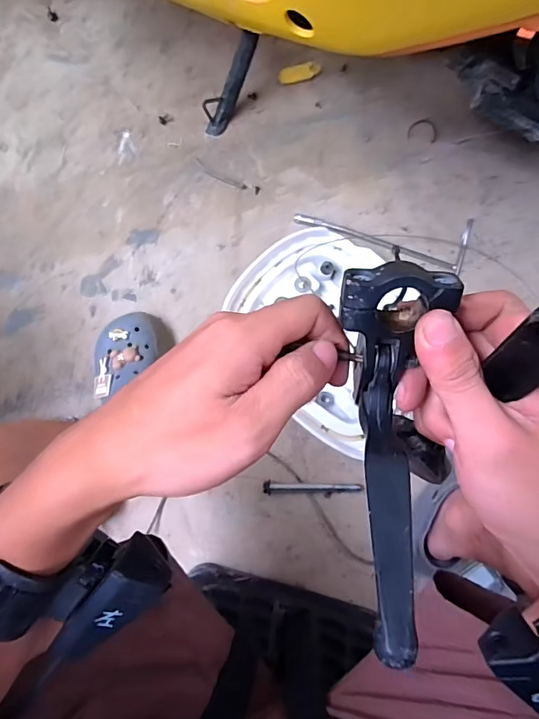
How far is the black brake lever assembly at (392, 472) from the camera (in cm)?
19.4
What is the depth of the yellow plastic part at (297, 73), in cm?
81.2
